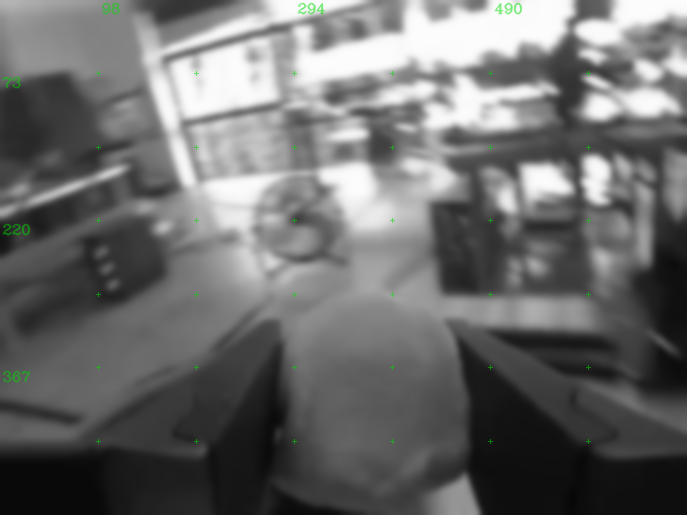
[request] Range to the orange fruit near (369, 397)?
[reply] The scene depth at the orange fruit near (369, 397) is 0.08 m.
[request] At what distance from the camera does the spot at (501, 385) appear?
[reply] From the viewpoint of this photo, the spot at (501, 385) is 0.08 m away.
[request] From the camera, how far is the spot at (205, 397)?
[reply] The distance between the camera and the spot at (205, 397) comes out to 0.07 m.
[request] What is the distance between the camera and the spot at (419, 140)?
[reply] The spot at (419, 140) appears at a camera distance of 4.29 m.
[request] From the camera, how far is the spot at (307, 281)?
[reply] The image puts the spot at (307, 281) at a depth of 3.10 m.
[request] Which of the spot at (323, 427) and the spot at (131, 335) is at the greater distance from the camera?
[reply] Comparing the spot at (131, 335) and the spot at (323, 427), the more distant object is the spot at (131, 335).
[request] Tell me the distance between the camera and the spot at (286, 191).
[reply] The camera is separated from the spot at (286, 191) by 3.48 m.
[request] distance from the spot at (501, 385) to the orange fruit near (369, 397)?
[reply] A straight line from the spot at (501, 385) to the orange fruit near (369, 397) would be 0.02 m long.
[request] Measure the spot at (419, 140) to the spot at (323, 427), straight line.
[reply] The distance from the spot at (419, 140) to the spot at (323, 427) is 4.38 m.
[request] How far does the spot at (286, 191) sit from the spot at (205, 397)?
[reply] From the spot at (205, 397) to the spot at (286, 191) it is 3.46 m.
